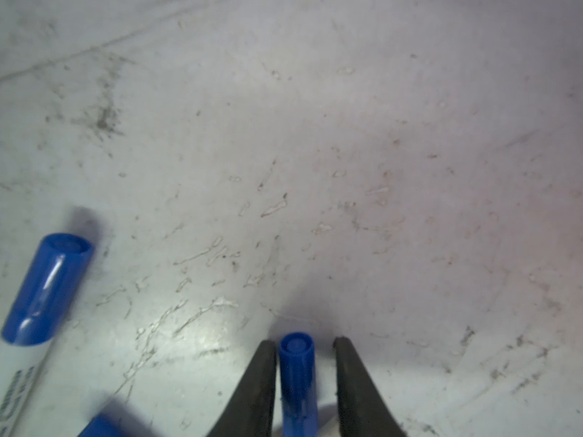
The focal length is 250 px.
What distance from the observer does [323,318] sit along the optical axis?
97 mm

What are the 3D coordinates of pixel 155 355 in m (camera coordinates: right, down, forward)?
(-0.053, 0.050, 0.100)

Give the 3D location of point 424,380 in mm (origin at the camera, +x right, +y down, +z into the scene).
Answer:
(55, 63, 101)

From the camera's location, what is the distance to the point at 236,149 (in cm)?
8.6

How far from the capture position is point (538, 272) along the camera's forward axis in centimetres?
9.2

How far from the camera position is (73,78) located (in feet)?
0.272

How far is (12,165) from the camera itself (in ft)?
0.288

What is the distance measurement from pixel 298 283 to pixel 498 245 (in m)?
0.078

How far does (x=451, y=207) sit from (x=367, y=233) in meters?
0.032

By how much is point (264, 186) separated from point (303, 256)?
0.092 feet

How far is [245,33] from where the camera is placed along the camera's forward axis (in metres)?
0.079

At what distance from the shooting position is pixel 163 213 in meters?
0.090

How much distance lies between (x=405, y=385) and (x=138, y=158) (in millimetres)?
132

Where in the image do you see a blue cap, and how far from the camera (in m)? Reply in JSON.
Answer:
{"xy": [296, 374], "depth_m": 0.088}

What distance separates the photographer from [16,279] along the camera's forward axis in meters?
0.095
